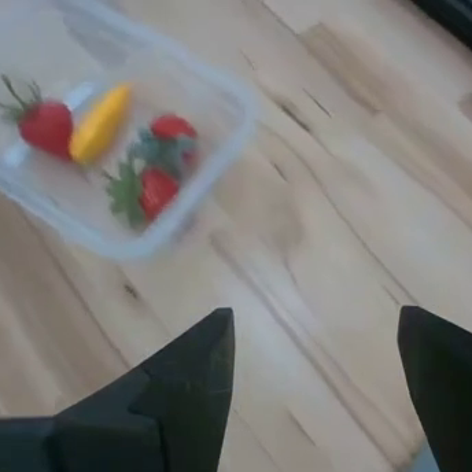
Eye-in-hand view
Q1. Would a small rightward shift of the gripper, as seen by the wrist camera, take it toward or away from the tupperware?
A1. away from

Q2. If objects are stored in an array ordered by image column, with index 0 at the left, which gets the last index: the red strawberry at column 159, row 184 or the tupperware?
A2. the red strawberry

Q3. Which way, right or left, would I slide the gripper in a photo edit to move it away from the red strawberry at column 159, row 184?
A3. right

